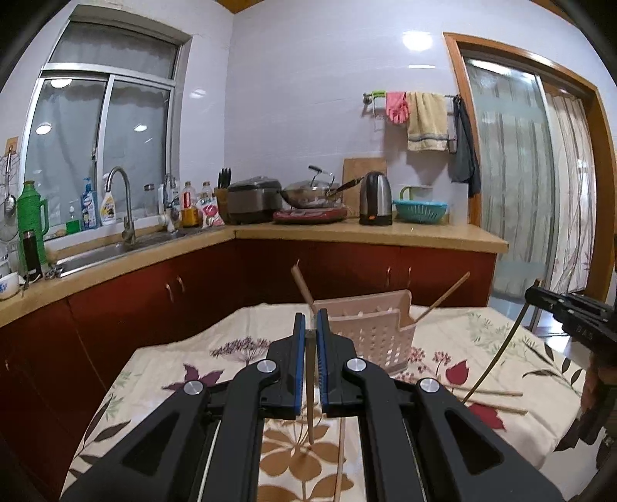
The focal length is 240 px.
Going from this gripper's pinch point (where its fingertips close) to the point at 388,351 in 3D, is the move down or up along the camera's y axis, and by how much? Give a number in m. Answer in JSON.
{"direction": "down", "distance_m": 0.125}

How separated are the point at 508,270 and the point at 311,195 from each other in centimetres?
149.8

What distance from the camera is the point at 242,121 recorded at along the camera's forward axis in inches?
59.43

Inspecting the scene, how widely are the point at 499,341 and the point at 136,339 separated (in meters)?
1.04

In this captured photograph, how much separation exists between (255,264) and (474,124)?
1.41 meters

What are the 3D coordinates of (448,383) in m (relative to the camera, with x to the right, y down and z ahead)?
(0.254, 0.227, 0.335)

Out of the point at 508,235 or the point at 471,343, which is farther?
the point at 508,235

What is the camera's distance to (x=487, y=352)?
1.280 feet

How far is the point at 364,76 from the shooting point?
1107 mm

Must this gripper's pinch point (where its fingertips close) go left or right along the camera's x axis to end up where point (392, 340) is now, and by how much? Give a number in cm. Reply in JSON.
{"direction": "right", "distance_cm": 13.9}

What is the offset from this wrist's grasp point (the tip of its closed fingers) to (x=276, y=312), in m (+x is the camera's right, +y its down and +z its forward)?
(-0.100, 0.123, 0.560)

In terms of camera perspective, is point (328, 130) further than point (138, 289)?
Yes

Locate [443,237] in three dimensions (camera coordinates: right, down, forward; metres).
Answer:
(0.450, -0.074, 0.705)

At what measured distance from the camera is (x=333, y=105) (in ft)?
4.07

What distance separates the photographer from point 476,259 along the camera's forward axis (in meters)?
0.68

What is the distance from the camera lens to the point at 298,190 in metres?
1.08

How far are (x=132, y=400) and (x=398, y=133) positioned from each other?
155.2 centimetres

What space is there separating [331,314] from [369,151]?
1.16 metres

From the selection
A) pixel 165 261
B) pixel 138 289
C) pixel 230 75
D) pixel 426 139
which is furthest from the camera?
pixel 230 75

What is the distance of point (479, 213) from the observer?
104.5cm

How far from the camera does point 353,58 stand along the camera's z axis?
1.09 meters

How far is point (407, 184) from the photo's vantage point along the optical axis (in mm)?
1211

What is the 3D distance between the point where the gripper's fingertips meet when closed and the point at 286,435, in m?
0.27

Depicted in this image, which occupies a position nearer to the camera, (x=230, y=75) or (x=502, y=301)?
(x=502, y=301)

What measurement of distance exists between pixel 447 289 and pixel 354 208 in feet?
2.35

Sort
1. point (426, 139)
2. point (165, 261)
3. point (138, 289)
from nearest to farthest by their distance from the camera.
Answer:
point (138, 289), point (165, 261), point (426, 139)

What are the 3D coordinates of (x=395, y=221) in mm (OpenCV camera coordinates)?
(424, -190, 1115)
